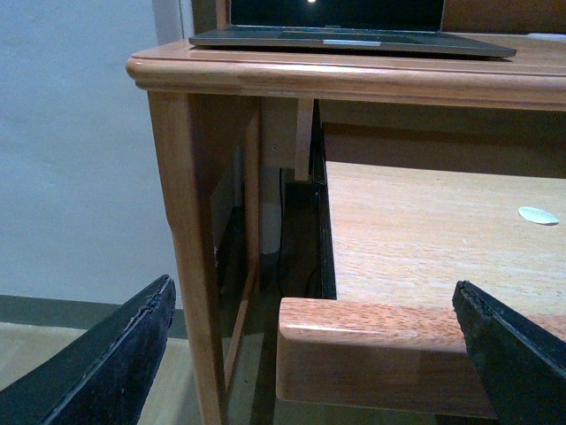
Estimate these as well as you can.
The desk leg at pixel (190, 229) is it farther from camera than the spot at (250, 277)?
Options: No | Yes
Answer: No
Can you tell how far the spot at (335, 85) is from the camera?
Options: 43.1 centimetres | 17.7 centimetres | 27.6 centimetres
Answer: 27.6 centimetres
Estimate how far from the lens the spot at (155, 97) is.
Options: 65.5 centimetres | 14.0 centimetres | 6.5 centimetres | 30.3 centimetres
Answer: 30.3 centimetres
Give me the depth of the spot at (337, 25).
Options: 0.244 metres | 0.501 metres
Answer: 0.501 metres
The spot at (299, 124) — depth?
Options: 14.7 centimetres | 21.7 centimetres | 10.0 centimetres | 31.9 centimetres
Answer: 31.9 centimetres
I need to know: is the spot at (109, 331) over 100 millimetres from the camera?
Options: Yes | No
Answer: No
